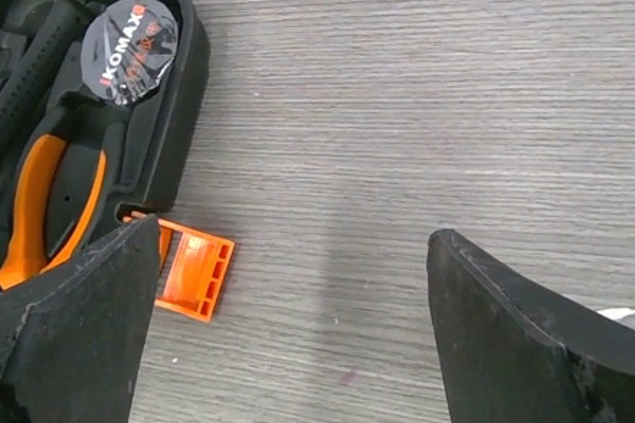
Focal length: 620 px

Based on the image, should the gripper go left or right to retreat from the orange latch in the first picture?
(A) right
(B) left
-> (A) right
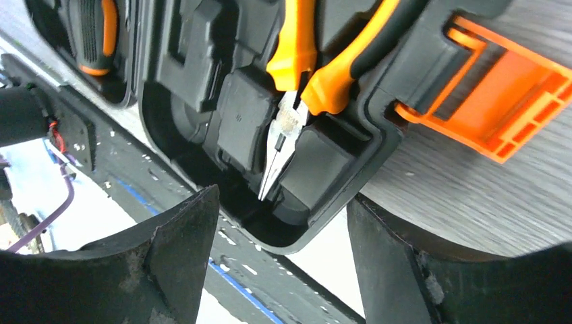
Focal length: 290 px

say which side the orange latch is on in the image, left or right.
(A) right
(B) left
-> (A) right
